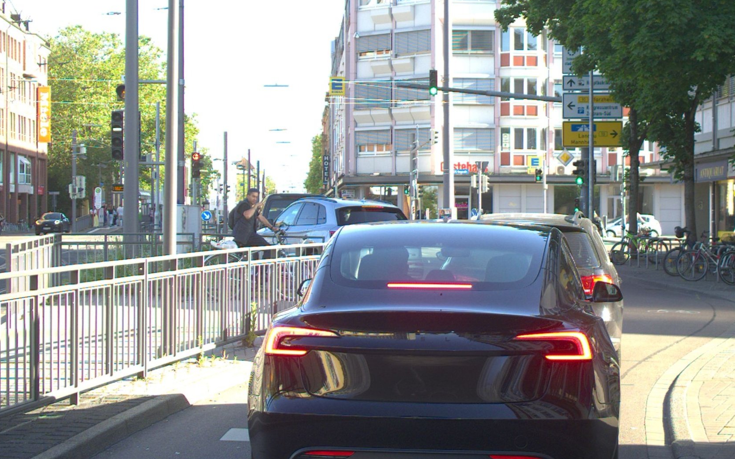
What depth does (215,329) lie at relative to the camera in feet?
43.2

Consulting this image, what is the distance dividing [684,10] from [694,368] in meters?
14.2

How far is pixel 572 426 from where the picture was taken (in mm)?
6829

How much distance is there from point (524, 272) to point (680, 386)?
20.1ft

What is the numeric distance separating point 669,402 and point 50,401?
197 inches

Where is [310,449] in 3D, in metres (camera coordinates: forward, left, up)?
(6.92, 0.26, -1.00)

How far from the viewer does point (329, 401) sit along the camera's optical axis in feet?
22.3

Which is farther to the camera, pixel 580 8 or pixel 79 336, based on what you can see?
pixel 580 8

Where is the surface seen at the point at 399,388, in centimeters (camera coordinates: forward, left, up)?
(685, -14, -72)

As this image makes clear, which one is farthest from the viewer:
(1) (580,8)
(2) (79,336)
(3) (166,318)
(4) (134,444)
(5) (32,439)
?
(1) (580,8)

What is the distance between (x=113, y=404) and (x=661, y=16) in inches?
758

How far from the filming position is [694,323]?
19.6 m

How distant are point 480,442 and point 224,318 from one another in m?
6.96

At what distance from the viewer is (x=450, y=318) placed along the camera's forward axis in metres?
6.87

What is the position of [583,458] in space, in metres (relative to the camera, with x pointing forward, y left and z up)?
(6.79, -0.97, -1.02)

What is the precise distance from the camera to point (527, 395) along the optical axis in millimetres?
6794

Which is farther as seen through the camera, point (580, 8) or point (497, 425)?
point (580, 8)

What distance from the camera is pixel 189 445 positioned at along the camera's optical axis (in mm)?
9660

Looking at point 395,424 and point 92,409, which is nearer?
point 395,424

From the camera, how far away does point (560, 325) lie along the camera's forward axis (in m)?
6.85

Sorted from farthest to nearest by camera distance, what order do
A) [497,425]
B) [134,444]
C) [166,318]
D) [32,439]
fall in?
[166,318] → [134,444] → [32,439] → [497,425]

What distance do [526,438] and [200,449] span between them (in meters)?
3.27

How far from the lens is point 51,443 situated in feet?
29.3
